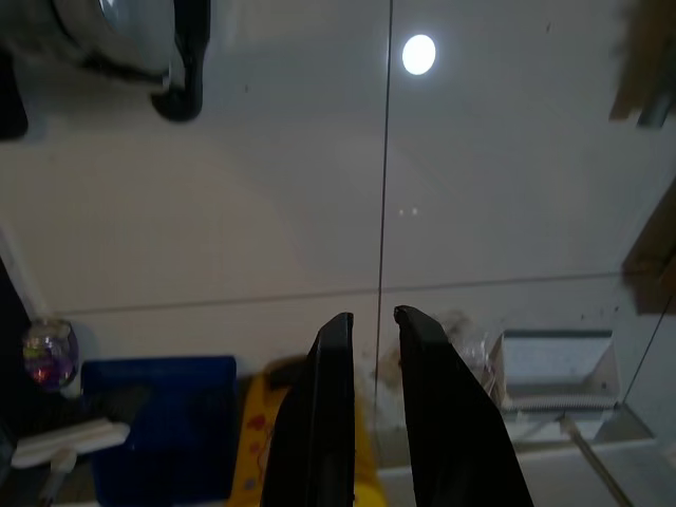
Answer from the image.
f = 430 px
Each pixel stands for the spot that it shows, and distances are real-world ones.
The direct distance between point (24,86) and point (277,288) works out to 419 mm.
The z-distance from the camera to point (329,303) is 706 mm.
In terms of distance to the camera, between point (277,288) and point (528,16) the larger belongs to point (277,288).
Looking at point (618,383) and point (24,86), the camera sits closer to point (24,86).
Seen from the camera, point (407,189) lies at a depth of 631 mm.
